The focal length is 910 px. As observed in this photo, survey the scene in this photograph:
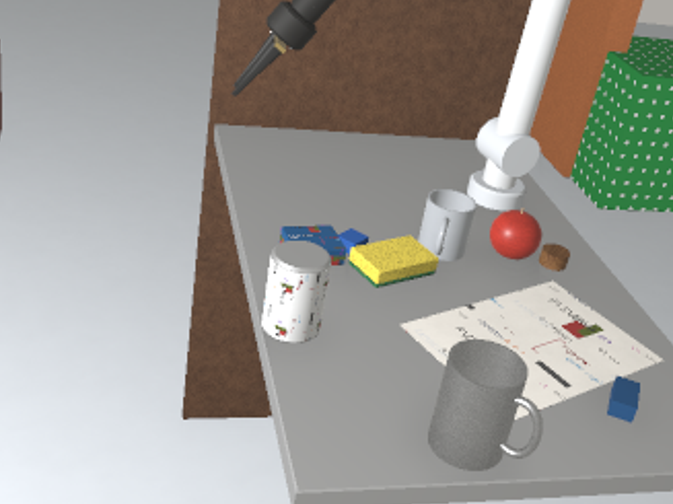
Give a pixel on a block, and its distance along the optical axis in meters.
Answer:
(624,400), 1.092 meters

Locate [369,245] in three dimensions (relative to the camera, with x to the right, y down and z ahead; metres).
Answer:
(0.048, -0.009, 1.314)

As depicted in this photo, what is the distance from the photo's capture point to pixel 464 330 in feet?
3.975

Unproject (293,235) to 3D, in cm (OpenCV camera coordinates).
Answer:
(-6.2, -2.4, 130.8)

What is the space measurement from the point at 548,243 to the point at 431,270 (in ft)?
0.723

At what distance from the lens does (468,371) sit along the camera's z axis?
3.329 feet

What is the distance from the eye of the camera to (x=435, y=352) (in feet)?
3.796

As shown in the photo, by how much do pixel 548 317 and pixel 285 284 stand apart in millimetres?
407

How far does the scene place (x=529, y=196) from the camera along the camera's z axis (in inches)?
63.52

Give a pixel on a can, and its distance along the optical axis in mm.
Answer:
[295,291], 1085 mm

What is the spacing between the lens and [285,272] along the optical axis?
3.535 ft

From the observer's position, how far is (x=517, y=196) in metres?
1.532

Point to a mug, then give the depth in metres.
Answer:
(447, 225), 1.315 metres

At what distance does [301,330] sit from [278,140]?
0.620 meters

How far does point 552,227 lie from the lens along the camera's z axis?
4.987 ft

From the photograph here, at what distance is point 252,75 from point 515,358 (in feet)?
1.750

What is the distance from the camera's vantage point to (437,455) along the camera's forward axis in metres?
0.992
